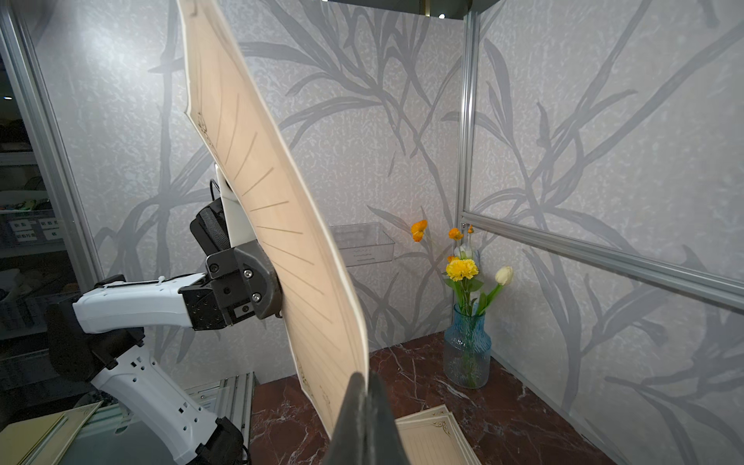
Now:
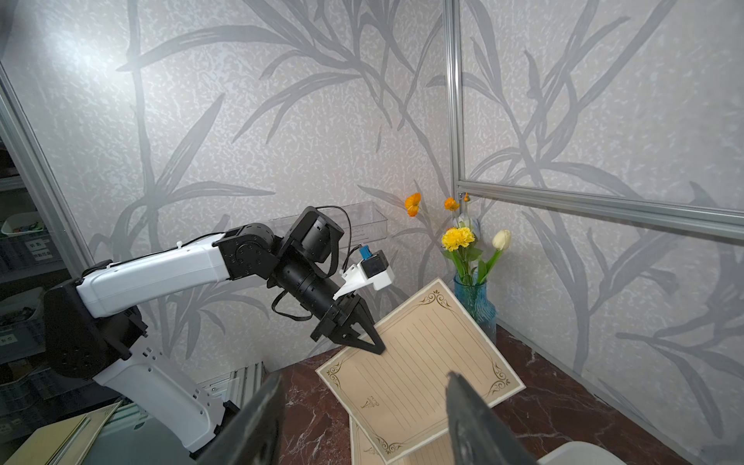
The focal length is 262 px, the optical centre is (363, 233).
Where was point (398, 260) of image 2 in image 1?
[398, 282]
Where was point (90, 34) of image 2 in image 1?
[128, 34]
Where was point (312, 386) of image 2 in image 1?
[304, 403]
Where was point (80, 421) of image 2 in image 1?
[57, 419]
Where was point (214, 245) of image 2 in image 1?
moved
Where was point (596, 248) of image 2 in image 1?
[591, 293]
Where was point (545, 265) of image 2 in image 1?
[541, 303]
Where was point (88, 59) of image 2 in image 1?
[122, 57]
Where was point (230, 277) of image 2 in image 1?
moved
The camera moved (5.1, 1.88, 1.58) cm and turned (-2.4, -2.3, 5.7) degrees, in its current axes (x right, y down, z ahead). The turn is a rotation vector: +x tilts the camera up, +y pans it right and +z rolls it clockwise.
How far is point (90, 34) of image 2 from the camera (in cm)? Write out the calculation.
Match in image 1: (128, 34)
Lens distortion: small, but non-square pixels can throw off triangulation
Depth ~ 53.0 cm
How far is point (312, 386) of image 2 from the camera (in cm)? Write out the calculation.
Match in image 1: (304, 403)
Lens distortion: small, but non-square pixels can throw off triangulation
Depth ~ 69.1 cm
